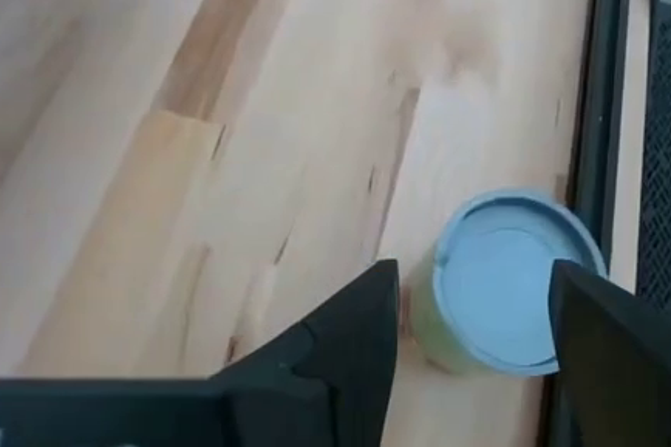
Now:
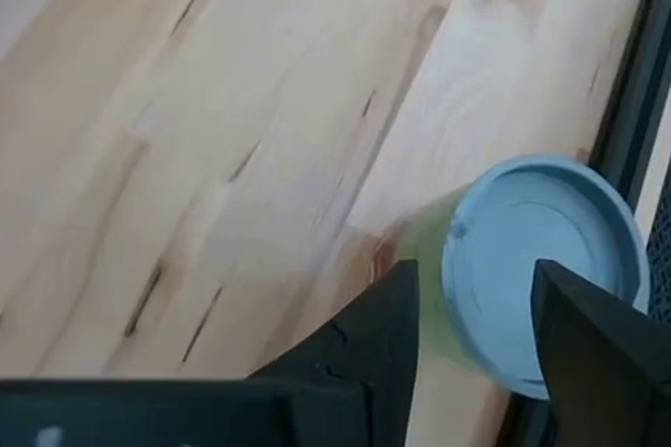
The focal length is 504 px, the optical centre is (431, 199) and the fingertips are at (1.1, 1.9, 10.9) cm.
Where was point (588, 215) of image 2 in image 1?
[550, 231]
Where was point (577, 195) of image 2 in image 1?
[538, 217]
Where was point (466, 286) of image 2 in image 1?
[459, 304]
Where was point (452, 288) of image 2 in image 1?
[447, 307]
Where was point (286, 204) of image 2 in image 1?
[322, 272]
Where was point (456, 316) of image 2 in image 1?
[455, 331]
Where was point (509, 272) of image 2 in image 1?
[493, 287]
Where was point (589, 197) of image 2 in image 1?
[546, 216]
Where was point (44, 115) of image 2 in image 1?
[131, 242]
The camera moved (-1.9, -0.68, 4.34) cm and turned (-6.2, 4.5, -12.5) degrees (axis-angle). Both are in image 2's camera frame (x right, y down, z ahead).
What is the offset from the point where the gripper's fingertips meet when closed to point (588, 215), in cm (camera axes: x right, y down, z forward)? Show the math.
Match in image 1: (550, 231)
Lens distortion: small
With the camera's turn undone = (550, 231) rotated by (6.2, -4.5, 12.5) degrees = (505, 197)
Disparity in x = 505 − 588 = -83 px
Pixels from centre = 505 − 431 = 74 px
Depth = (focal length × move right − pixels from centre × move ahead) ÷ disparity = (504 × (-1.9) − 74 × 4.34) ÷ (-83) = (-957.6 − 321.16) ÷ (-83) = -1278.76 ÷ (-83) = 15.4 cm
Right of the camera = (x − centre x) × depth ÷ focal length = (588 − 431) × 15.4 ÷ 504 = 4.8 cm
Down from the camera = (y − centre y) × depth ÷ focal length = (215 − 199) × 15.4 ÷ 504 = 0.5 cm
From the fingertips = (right, down, depth) − fingertips = (4.8, 0.5, 15.4) − (1.1, 1.9, 10.9) = (3.7, -1.4, 4.5) cm
Between the fingers? no
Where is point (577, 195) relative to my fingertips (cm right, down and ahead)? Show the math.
Match in image 1: (538, 217)
Lens distortion: small
With the camera's turn undone = (538, 217) rotated by (6.2, -4.5, 12.5) degrees = (497, 181)
Disparity in x = 497 − 577 = -80 px
Pixels from centre = 497 − 431 = 66 px
Depth = (focal length × move right − pixels from centre × move ahead) ÷ disparity = (504 × (-1.9) − 66 × 4.34) ÷ (-80) = (-957.6 − 286.44) ÷ (-80) = -1244.04 ÷ (-80) = 15.6 cm
Right of the camera = (x − centre x) × depth ÷ focal length = (577 − 431) × 15.6 ÷ 504 = 4.5 cm
Down from the camera = (y − centre y) × depth ÷ focal length = (195 − 199) × 15.6 ÷ 504 = -0.1 cm
From the fingertips = (right, down, depth) − fingertips = (4.5, -0.1, 15.6) − (1.1, 1.9, 10.9) = (3.4, -2.0, 4.7) cm
Between the fingers? no
